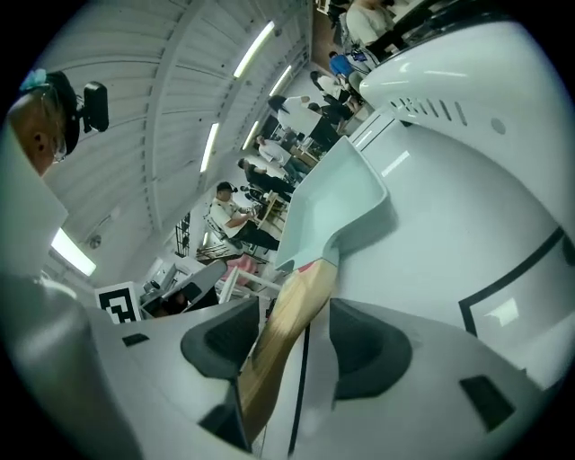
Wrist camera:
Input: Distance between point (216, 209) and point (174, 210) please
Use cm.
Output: approximately 273 centimeters
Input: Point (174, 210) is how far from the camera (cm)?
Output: approximately 327 centimeters
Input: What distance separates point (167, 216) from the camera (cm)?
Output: approximately 301 centimeters
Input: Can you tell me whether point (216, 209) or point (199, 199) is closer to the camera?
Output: point (216, 209)
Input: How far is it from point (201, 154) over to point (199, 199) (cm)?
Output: approximately 146 centimeters
